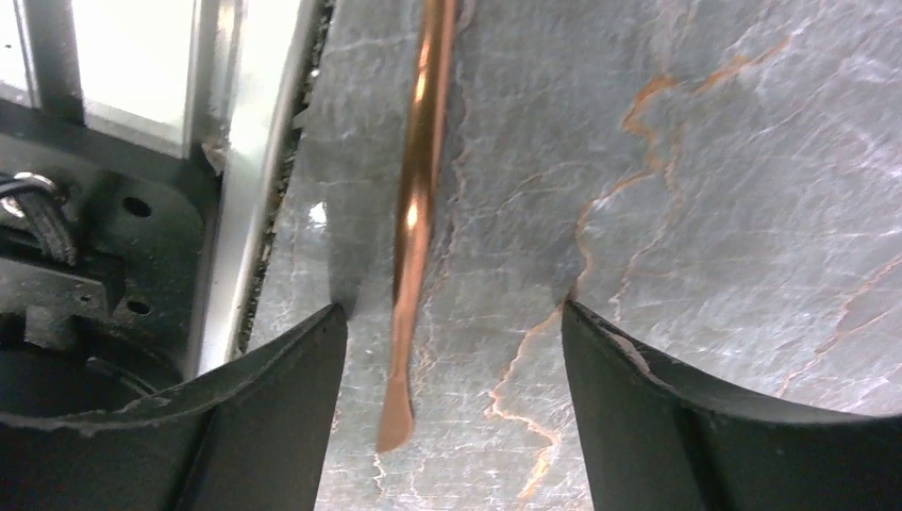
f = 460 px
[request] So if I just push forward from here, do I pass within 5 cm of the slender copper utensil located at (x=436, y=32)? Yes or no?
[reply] No.
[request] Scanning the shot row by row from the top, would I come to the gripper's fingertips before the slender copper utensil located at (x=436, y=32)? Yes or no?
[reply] No.
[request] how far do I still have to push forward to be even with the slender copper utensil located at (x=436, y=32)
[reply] 11 mm.
